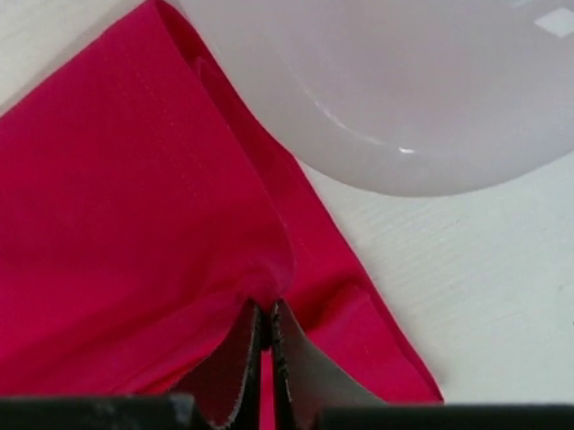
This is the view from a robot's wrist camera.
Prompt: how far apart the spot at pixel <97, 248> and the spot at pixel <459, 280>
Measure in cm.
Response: about 16.2 cm

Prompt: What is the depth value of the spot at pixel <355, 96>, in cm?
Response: about 8.5 cm

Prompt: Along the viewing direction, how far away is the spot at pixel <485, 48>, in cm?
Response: about 9.8 cm

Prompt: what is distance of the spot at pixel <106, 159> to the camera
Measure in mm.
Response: about 182 mm

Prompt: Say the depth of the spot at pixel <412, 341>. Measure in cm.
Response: about 25.4 cm

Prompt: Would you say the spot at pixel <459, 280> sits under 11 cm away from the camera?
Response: no

